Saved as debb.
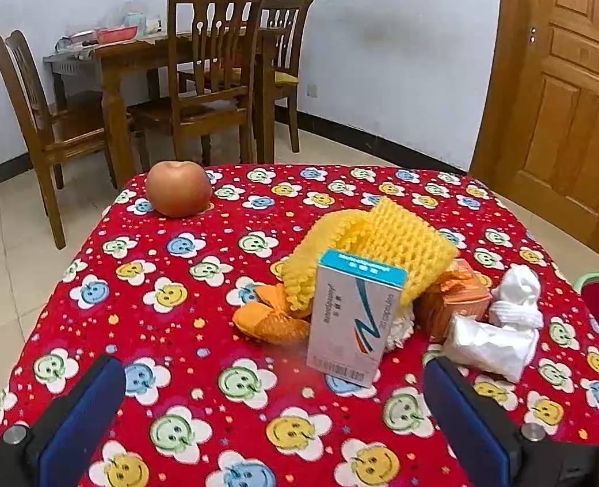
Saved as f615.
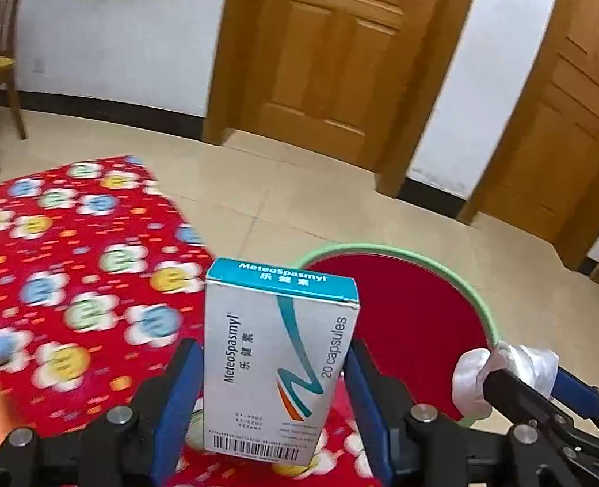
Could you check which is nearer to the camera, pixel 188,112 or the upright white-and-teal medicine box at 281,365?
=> The upright white-and-teal medicine box at 281,365.
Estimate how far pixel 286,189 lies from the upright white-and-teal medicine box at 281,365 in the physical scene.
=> Approximately 141.9 centimeters.
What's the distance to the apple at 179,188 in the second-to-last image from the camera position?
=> Approximately 37.0 centimeters.
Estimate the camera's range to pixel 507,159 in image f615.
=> Approximately 145.1 centimeters.
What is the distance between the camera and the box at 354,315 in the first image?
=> Approximately 20.1 centimeters.
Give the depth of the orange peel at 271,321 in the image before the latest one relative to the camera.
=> Approximately 23.8 centimeters.
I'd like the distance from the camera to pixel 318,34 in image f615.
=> Approximately 147.1 centimeters.
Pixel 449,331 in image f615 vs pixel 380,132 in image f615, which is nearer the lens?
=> Pixel 449,331 in image f615.
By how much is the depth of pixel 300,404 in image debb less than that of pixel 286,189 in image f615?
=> 128.9 centimeters.
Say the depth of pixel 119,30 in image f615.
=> Approximately 131.7 centimeters.
